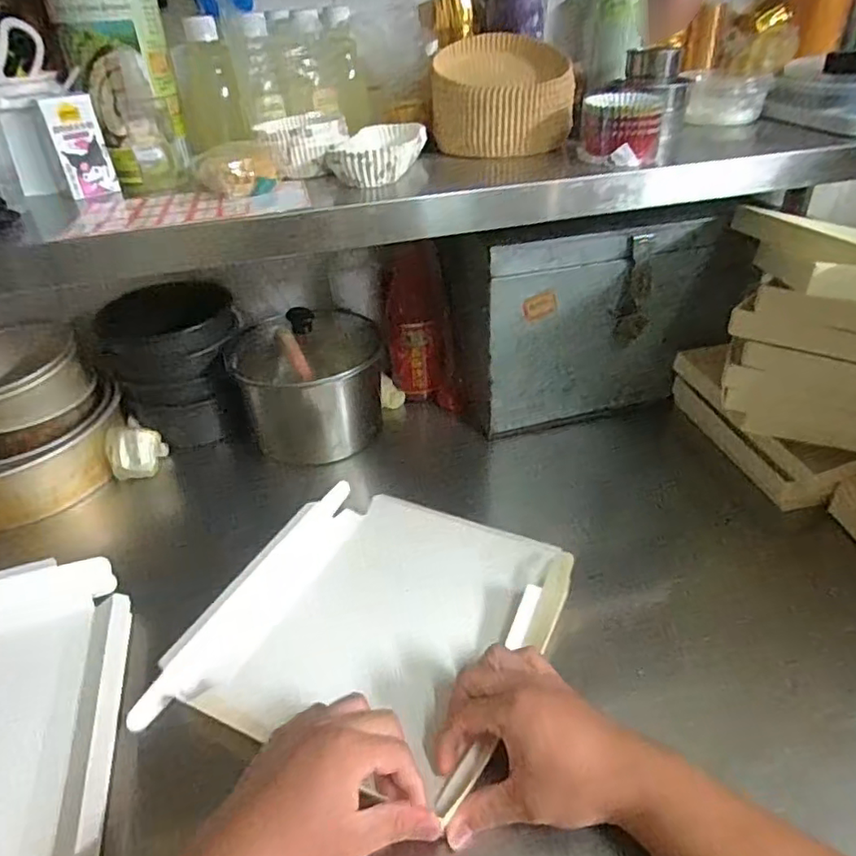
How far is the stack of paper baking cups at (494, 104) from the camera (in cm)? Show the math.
Endpoints: (431, 96), (575, 96)
Actual size ≈ 15.7 cm
Apparent size = 575 - 431 = 144 px
Focal length ≈ 610 px
Depth = focal length × actual size / apparent size = 610 × 15.7 / 144 = 66.5 cm
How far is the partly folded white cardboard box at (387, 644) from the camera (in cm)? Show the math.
Endpoints: (165, 652), (495, 751)
Actual size ≈ 31.1 cm
Apparent size = √((495 - 165)² + (751 - 652)²) = 345 px
Depth = focal length × actual size / apparent size = 610 × 31.1 / 345 = 55.0 cm
